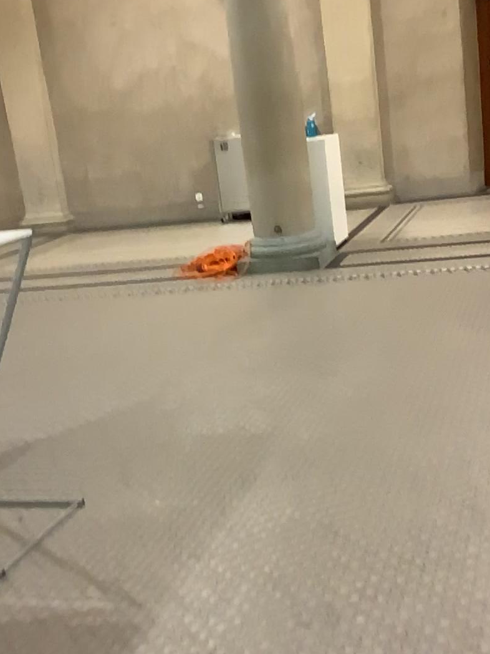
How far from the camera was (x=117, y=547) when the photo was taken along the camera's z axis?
3437 millimetres

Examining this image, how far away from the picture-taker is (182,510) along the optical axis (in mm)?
3702

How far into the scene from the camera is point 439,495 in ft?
11.6

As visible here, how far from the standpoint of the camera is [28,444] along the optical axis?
4.64 meters

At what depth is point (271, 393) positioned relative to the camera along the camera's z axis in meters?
4.89

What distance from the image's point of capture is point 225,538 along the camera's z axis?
342cm

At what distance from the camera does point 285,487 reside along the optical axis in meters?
3.80

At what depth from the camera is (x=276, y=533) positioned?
3407mm

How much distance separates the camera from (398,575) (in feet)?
9.89
